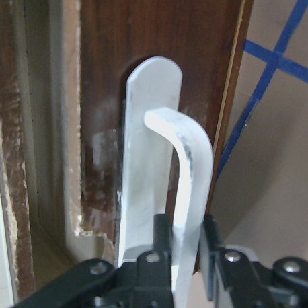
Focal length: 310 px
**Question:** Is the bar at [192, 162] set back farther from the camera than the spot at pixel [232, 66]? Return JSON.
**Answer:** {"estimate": false}

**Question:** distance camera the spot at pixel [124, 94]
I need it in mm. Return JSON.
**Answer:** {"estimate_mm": 129}

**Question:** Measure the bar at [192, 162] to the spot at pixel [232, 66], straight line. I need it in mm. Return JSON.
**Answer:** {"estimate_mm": 177}

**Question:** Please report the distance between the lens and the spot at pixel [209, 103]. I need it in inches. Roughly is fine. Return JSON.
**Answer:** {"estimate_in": 7}

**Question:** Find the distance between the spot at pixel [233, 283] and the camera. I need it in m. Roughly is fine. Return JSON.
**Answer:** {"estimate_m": 0.09}

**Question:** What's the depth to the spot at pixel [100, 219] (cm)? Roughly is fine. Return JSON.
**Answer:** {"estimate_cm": 15}

